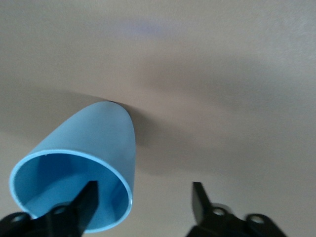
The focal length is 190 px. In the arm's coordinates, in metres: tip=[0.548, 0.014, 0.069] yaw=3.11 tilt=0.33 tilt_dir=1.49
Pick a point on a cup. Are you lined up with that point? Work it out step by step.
Cup: at (93, 148)
Spot straight below the gripper: (150, 143)
Error right in the picture ≈ -0.029 m
Error up in the picture ≈ 0.059 m (measured parallel to the ground, though from here the point appears below the landing spot)
Picture right, in the arm's axes = (cos(yaw), sin(yaw)) = (cos(3.11), sin(3.11)) = (-1.000, 0.032)
Picture up, in the arm's axes = (-sin(yaw), cos(yaw)) = (-0.032, -1.000)
Move = error right * picture right + error up * picture up = -0.029 * (-1.000, 0.032) + 0.059 * (-0.032, -1.000) = (0.027, -0.060) m
Target = tip + move = (0.548, 0.014) + (0.027, -0.060) = (0.575, -0.046) m
Length of the move = sqrt(0.027^2 + (-0.060)^2) = 0.066 m
Lined up (within 0.02 m)? 0.066 >= 0.02, so no
